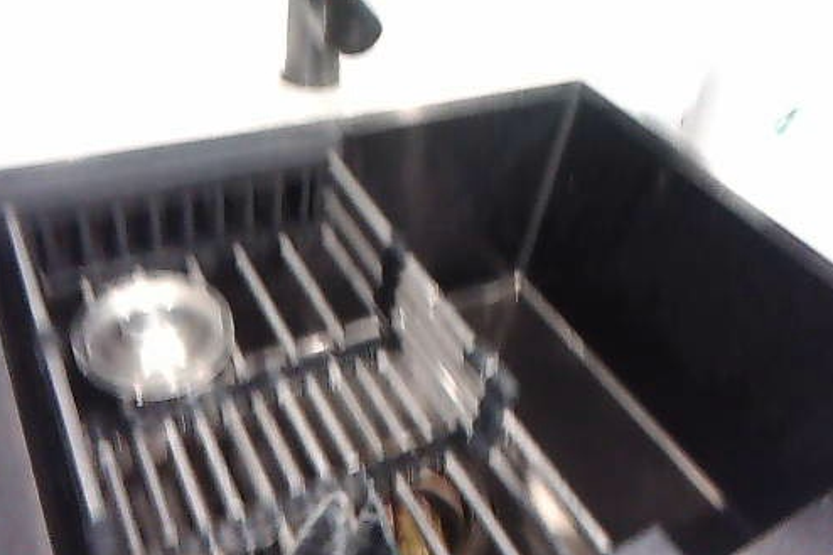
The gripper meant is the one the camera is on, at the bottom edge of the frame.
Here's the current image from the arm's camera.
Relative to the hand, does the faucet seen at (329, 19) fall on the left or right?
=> Left
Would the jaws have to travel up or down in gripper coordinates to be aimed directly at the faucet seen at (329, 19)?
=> Down
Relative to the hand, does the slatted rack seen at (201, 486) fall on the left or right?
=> Left
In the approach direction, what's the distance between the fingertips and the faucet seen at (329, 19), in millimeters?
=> Approximately 411 mm
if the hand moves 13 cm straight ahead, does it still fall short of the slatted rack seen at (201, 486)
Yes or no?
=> Yes
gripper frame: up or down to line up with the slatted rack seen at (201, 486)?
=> Down
